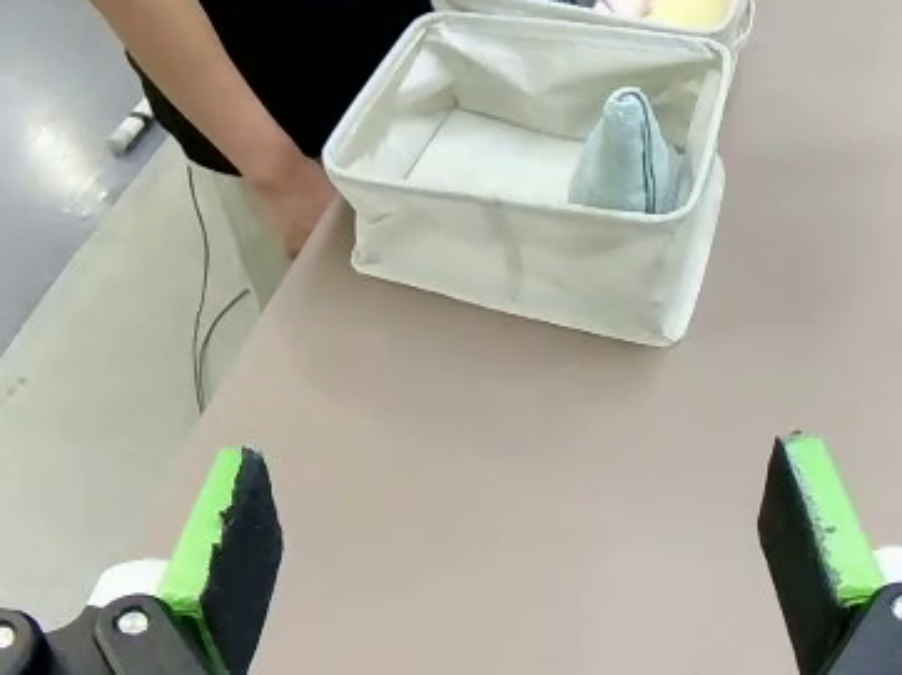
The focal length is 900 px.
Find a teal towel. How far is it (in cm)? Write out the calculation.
Position in the image: (631, 173)
Edges: (621, 210), (653, 116)
Span in pixels = √((653 − 621)² + (210 − 116)²) = 99 px
True span ≈ 6.8 cm
Depth = focal length × true span / span in pixels = 900 × 6.8 / 99 = 61.8 cm
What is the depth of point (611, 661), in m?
0.522
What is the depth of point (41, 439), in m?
1.638
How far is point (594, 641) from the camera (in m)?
0.532
